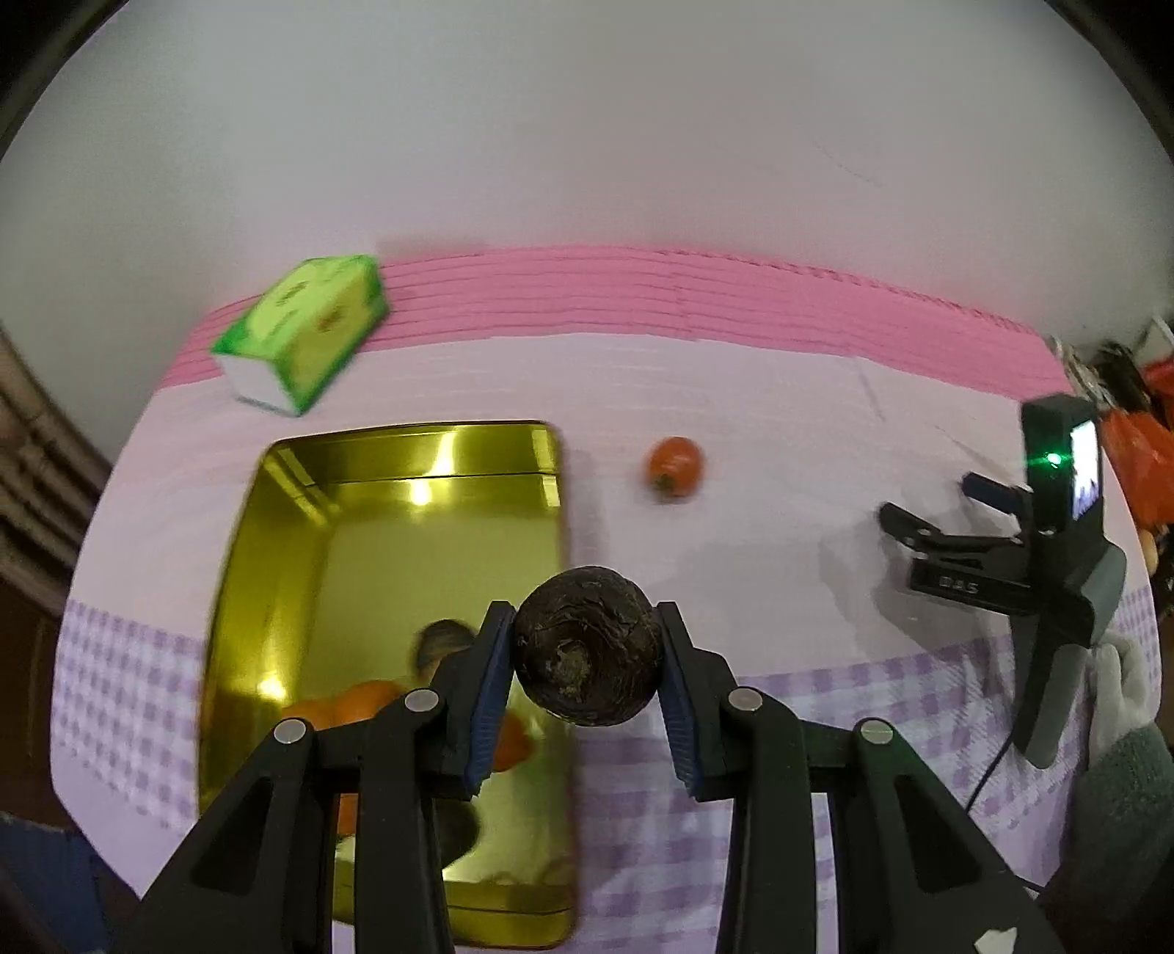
To pick up the small orange-red fruit at x=676, y=467, how wide is it across? Answer in inches.
=> 1.3 inches.
What's the depth of the gold tin in this frame? Answer in inches.
=> 7.3 inches.
between the dark brown round fruit at x=585, y=645 and the small orange-red fruit at x=676, y=467 which is further from camera
=> The small orange-red fruit.
Estimate the true distance between the gold tin at x=241, y=587 and the green tissue pack at x=305, y=331. Answer in inches.
=> 7.3 inches.
